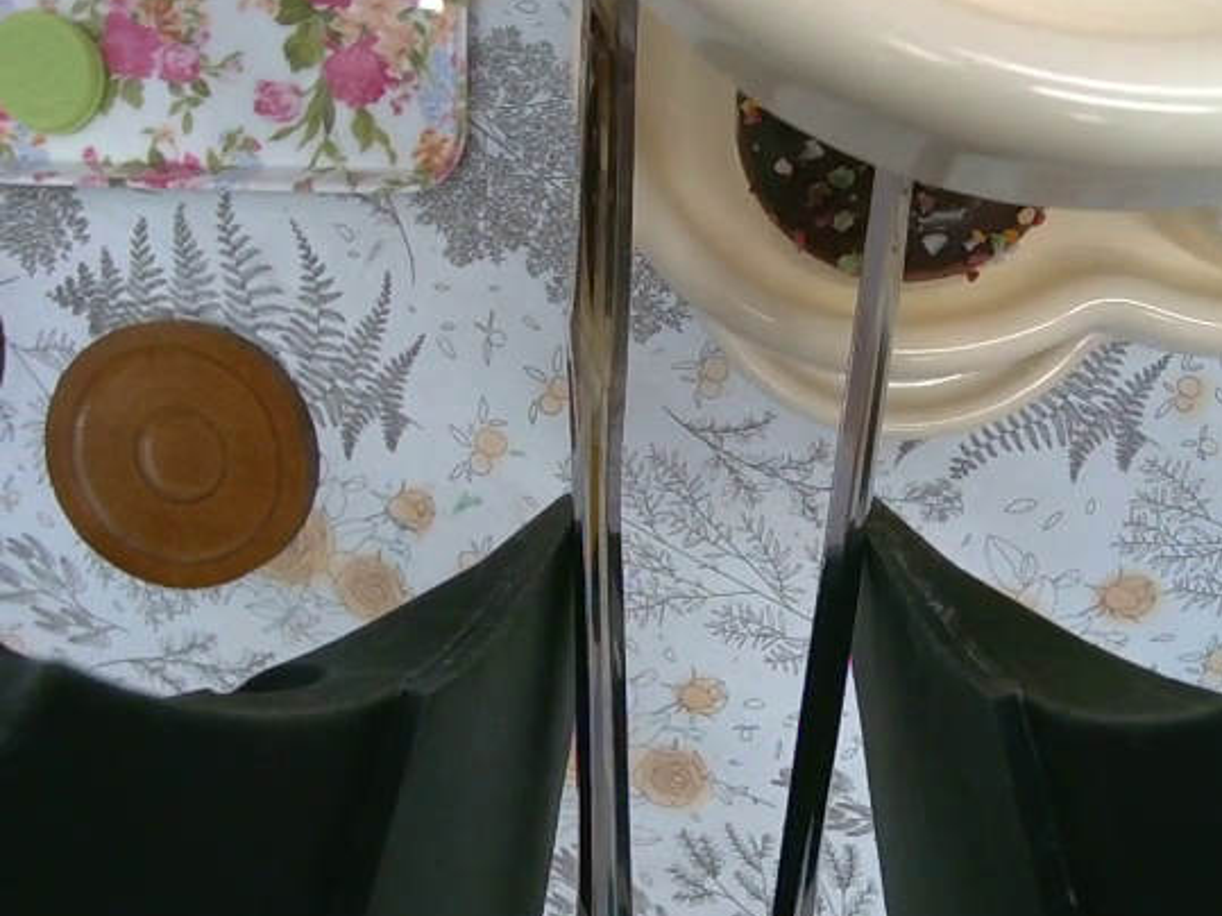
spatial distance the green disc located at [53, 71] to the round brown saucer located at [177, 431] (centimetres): 14.6
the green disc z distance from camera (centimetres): 34.0
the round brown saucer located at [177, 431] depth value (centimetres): 35.5
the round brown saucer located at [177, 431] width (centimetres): 11.0
